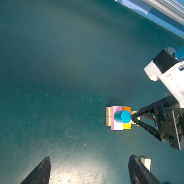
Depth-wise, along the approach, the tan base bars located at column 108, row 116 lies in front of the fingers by 0.175 m.
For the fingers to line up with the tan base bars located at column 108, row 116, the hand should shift 0.054 m right.
